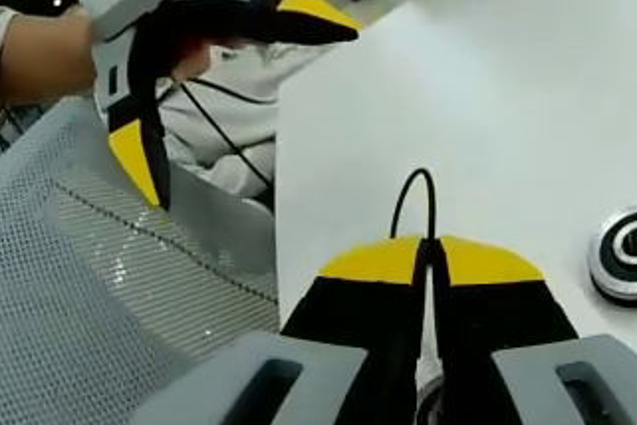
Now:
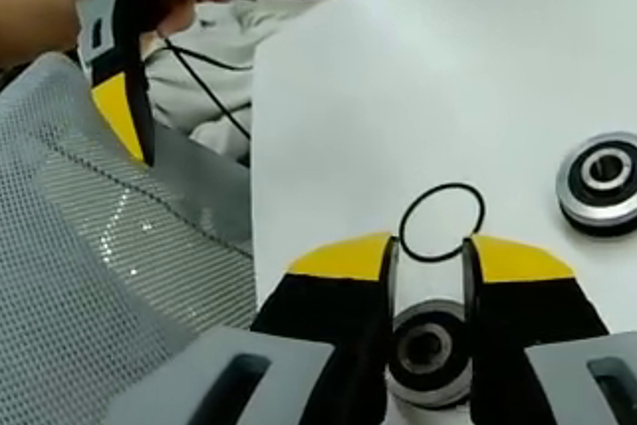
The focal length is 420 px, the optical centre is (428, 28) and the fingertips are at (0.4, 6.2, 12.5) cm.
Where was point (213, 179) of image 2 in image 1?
[227, 221]
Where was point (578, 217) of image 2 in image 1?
[610, 291]
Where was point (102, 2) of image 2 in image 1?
[117, 49]
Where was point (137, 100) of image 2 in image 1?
[153, 146]
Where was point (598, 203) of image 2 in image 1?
[630, 277]
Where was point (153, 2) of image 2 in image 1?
[168, 49]
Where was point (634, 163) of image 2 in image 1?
out of view
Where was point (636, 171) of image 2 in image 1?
out of view
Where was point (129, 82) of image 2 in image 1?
[145, 128]
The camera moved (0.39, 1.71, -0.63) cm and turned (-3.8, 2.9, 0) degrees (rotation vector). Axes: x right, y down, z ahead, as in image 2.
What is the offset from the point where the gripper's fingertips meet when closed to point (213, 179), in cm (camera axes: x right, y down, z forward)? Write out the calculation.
Match in image 1: (227, 221)
Lens distortion: too large to triangulate
Depth ~ 26.7 cm
Right of the camera ~ -15.9 cm
Down from the camera ~ 11.2 cm
Offset = (right, down, depth) - fingertips = (-15.9, 11.2, 26.7) - (0.4, 6.2, 12.5) = (-16.3, 5.0, 14.2) cm
Between the fingers? no
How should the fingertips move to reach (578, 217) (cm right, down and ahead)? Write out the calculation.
Match in image 1: (610, 291)
Lens distortion: too large to triangulate
Depth ~ 13.4 cm
Right of the camera ~ 5.4 cm
Down from the camera ~ 6.8 cm
Offset = (right, down, depth) - fingertips = (5.4, 6.8, 13.4) - (0.4, 6.2, 12.5) = (5.0, 0.6, 0.9) cm
Between the fingers? no
